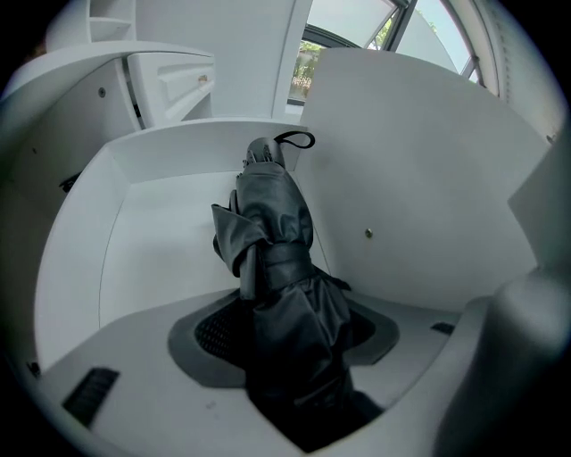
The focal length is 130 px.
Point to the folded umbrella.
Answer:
(270, 223)

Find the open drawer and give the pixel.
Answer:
(147,259)

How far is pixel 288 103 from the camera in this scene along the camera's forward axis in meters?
0.95

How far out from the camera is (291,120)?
2.901 ft
